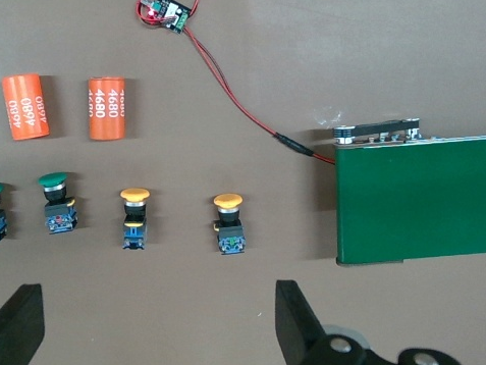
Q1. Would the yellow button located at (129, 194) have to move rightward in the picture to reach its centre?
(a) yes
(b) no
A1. a

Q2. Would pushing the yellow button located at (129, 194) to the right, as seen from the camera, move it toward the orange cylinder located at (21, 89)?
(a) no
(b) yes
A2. a

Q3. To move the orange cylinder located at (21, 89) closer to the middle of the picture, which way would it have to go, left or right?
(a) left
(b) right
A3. b

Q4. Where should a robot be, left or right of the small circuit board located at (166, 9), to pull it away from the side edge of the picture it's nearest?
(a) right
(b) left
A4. a

